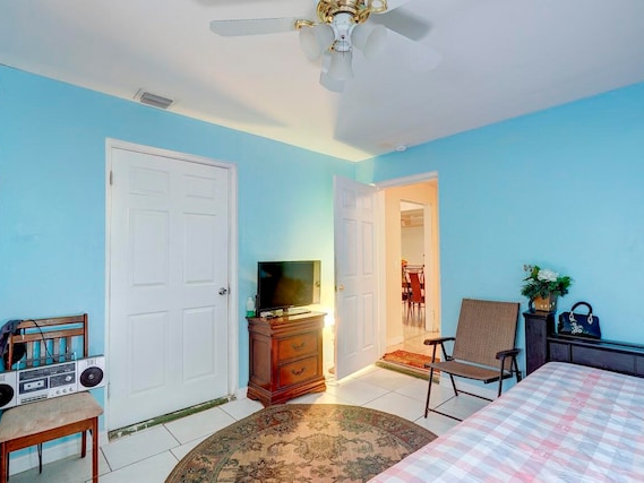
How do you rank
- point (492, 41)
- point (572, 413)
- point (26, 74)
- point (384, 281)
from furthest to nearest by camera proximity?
point (384, 281)
point (26, 74)
point (492, 41)
point (572, 413)

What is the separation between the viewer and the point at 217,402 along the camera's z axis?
3.03 meters

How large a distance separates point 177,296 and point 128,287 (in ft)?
1.21

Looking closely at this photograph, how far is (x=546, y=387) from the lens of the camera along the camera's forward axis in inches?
69.5

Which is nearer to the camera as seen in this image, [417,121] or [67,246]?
[67,246]

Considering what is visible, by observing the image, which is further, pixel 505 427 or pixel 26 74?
pixel 26 74

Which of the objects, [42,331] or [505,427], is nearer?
[505,427]

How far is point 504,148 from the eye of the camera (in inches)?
118

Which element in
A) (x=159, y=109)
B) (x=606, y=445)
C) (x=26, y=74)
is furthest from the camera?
(x=159, y=109)

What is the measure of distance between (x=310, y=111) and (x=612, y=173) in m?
2.24

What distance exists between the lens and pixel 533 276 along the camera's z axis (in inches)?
105

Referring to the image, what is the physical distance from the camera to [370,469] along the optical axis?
6.77 ft

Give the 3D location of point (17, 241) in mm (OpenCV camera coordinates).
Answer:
(-1847, 0, 2175)

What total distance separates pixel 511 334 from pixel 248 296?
2242 millimetres

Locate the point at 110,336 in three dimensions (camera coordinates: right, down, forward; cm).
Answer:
(-151, 68, 255)

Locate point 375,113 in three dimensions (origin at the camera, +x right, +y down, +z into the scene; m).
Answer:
(0.43, -1.03, 2.82)

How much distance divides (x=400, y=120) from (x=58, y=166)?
2.51 meters

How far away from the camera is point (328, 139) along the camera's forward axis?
11.3 feet

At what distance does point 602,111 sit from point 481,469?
266 centimetres

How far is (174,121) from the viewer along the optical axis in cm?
283

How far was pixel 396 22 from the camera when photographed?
1.72 m

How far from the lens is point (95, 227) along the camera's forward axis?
246 cm

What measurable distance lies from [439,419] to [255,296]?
6.02ft
